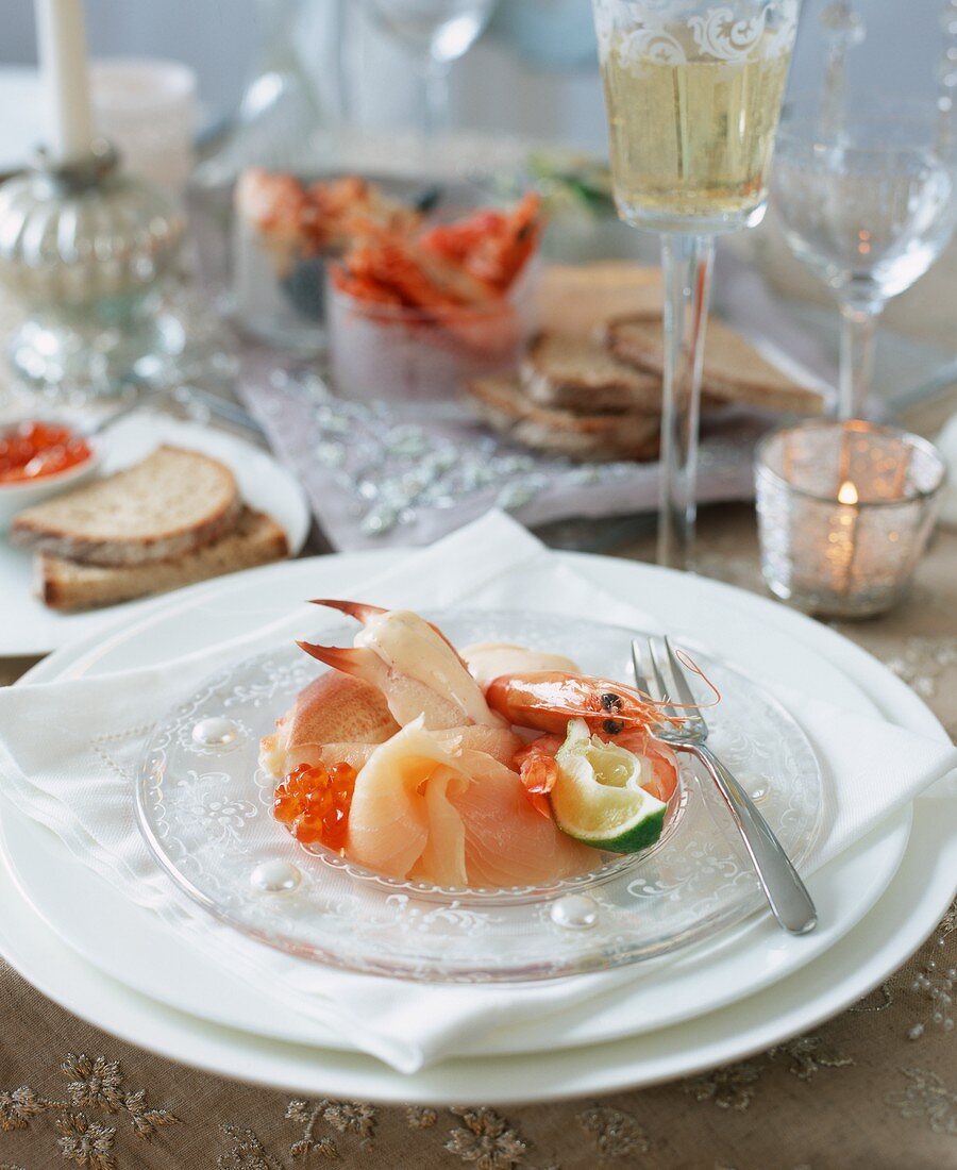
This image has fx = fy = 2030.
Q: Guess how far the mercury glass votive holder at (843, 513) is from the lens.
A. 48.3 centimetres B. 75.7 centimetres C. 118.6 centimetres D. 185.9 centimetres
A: B
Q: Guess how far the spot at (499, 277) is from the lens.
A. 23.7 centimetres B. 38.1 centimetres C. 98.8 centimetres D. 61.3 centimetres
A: C
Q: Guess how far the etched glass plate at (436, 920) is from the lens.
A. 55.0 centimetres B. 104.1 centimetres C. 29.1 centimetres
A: A
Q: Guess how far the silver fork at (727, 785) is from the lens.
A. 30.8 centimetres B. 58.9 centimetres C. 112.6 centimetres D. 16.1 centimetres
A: B
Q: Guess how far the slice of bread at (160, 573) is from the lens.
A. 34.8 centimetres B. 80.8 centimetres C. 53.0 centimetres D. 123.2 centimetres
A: B
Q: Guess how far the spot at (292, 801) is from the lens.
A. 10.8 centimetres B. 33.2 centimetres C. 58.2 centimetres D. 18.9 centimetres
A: C
